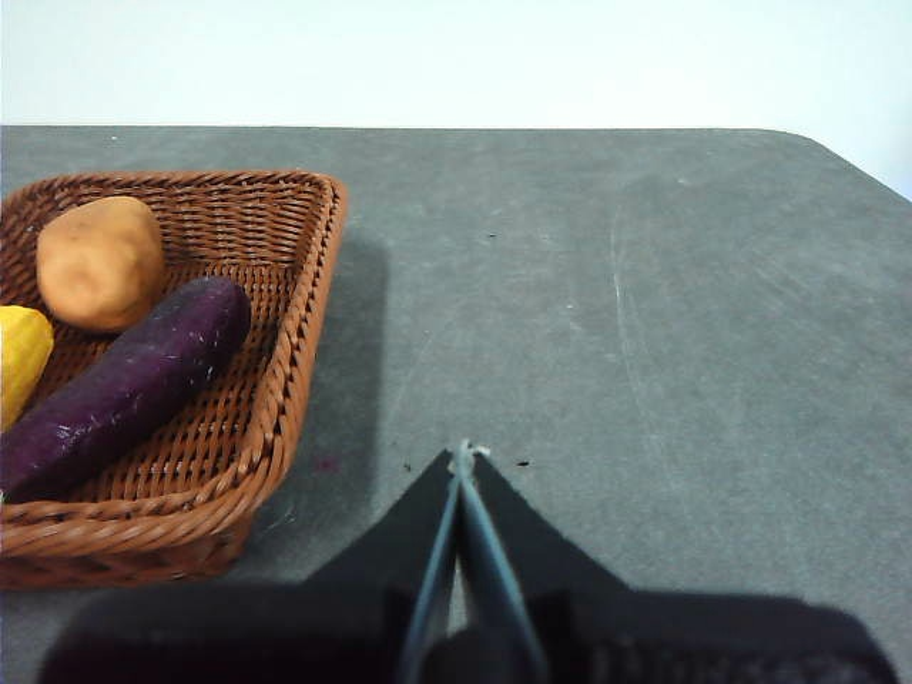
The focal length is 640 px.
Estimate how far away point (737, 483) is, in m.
0.287
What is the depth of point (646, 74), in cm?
68.9
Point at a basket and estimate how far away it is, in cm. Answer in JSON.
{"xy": [168, 512], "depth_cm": 18.7}
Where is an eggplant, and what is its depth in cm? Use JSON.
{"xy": [153, 369], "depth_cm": 26.9}
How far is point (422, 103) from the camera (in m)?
0.699
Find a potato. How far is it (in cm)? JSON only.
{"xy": [100, 257], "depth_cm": 31.5}
